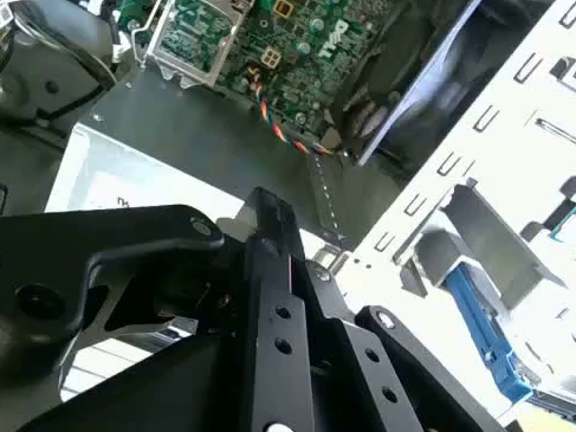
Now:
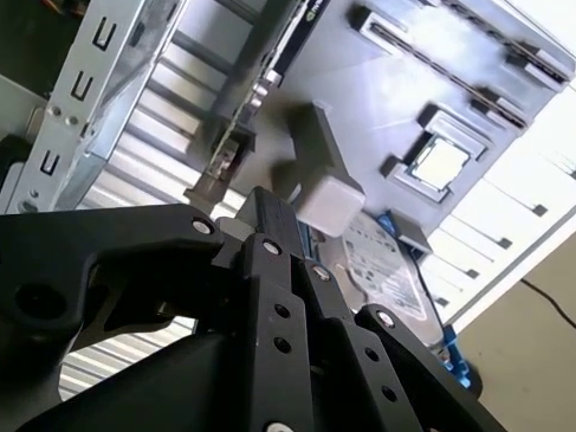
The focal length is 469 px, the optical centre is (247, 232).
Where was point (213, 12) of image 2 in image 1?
hidden
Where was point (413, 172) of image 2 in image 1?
[556, 235]
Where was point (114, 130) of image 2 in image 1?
hidden
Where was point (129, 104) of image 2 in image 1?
hidden
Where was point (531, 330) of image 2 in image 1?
out of view
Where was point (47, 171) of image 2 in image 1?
hidden
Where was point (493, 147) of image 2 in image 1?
out of view
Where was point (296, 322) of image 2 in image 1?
on the gripper
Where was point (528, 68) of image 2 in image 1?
out of view
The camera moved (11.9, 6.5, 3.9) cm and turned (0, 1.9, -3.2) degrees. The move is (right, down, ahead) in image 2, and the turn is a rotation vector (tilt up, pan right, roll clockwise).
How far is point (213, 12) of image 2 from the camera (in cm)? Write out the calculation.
Match in image 1: hidden, so can't triangulate
Depth ≈ 32.0 cm
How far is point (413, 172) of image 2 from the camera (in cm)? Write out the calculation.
Match in image 1: (556, 235)
Lens distortion: small
Without the rotation = (556, 235) rotated by (0, -1.9, 3.2) degrees = (534, 251)
Shift in x = 534 − 413 = 121 px
Pixels from centre = 534 − 247 = 287 px
Depth = (focal length × move right − pixels from centre × move ahead) / shift = (469 × 11.9 − 287 × 3.9) / 121 = (5581.1 − 1119.3) / 121 = 4461.8 / 121 = 36.9 cm
